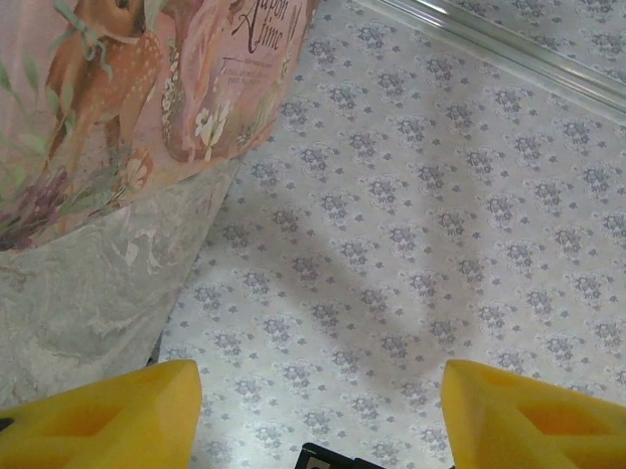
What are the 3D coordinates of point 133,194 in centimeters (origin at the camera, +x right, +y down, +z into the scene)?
(-6.6, -1.5, 14.4)

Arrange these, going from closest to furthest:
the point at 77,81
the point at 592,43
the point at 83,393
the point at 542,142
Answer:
the point at 83,393 → the point at 77,81 → the point at 592,43 → the point at 542,142

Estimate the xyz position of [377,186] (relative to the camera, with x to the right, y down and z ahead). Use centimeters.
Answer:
(11.1, -8.2, 67.8)

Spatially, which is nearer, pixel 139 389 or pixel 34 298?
pixel 139 389

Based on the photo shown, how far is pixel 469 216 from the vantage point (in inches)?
26.61

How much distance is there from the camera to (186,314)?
2.218ft

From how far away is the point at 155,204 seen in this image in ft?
1.247

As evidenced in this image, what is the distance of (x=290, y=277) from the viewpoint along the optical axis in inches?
26.68

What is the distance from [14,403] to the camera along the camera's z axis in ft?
0.976

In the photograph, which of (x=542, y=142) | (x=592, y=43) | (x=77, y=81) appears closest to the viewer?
(x=77, y=81)

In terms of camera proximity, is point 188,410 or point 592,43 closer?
point 188,410

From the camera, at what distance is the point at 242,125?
0.235 m

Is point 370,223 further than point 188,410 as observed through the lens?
Yes

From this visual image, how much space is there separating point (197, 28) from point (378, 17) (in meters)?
0.638

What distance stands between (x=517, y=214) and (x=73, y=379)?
26.69 inches

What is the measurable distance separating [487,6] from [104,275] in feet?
2.157

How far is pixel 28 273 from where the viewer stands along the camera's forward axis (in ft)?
0.806

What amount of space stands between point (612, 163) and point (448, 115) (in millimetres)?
297

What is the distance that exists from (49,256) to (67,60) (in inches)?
8.49

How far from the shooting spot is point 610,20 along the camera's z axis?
53.7cm

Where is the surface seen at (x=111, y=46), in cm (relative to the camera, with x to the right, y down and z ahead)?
(-5.1, -4.7, 9.9)

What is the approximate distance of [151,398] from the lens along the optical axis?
0.073 m

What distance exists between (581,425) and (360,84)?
67.8cm
